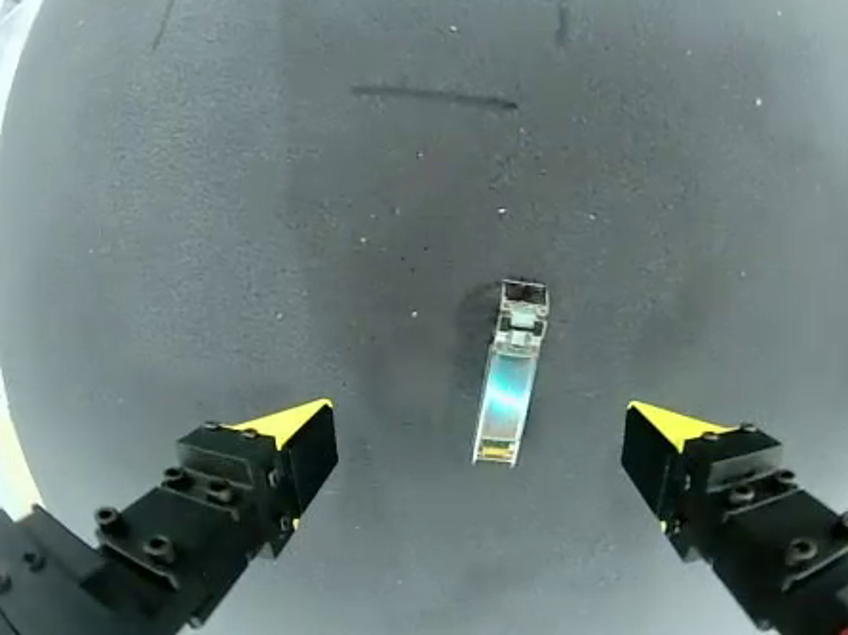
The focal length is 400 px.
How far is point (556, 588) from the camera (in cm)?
12.6
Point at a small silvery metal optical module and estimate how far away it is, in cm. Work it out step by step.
Pixel: (510, 369)
Opposite edges: (485, 368), (535, 378)
Apparent size = sqrt((535 - 485)^2 + (378 - 368)^2) = 51 px
Actual size ≈ 1.5 cm
Depth = focal length * actual size / apparent size = 400 * 1.5 / 51 = 11.8 cm
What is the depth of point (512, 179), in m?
0.119
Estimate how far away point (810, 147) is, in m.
0.121
